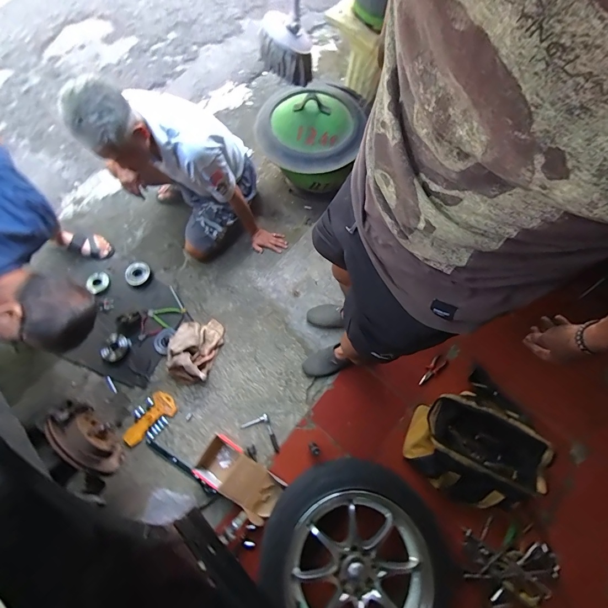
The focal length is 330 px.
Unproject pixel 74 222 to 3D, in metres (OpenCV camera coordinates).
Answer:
(-1.171, -0.419, 1.672)

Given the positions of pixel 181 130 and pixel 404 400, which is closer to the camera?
pixel 404 400

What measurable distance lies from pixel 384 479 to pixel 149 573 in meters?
0.872

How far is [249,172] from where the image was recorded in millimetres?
1505

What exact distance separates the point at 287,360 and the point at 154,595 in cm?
89.1

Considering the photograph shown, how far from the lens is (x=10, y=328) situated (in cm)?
81.5

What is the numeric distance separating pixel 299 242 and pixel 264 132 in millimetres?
484

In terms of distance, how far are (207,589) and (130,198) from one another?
70.23 inches

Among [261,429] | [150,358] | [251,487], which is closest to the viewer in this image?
[251,487]

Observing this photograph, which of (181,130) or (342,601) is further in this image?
(181,130)

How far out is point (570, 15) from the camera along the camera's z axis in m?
0.138

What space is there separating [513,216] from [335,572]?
1.160m

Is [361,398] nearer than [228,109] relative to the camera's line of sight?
Yes

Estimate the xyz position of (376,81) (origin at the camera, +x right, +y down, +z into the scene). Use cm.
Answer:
(31.7, -97.0, 143.0)

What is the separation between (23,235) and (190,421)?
0.851 metres

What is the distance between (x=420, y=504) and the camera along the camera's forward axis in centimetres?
123.2

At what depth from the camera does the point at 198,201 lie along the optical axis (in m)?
1.478

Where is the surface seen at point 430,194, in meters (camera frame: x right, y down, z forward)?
(0.124, -0.107, 0.320)

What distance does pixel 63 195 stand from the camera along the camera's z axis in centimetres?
176.8

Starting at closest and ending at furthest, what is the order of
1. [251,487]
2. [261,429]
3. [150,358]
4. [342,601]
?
[342,601] → [251,487] → [261,429] → [150,358]

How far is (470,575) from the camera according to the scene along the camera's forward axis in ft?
3.903

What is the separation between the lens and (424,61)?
22.5 cm

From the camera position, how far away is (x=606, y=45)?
0.448ft
